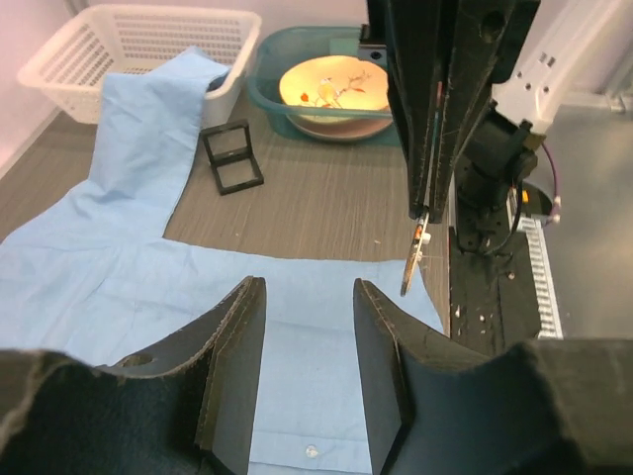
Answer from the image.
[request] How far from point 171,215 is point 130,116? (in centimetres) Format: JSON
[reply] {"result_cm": 15.4}
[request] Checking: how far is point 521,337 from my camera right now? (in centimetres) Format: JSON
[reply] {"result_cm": 44.6}
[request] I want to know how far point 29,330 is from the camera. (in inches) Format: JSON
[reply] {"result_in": 18.1}
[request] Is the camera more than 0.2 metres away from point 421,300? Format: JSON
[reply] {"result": true}
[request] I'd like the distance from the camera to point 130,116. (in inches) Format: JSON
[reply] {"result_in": 21.9}
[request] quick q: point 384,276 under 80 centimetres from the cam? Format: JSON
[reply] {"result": true}
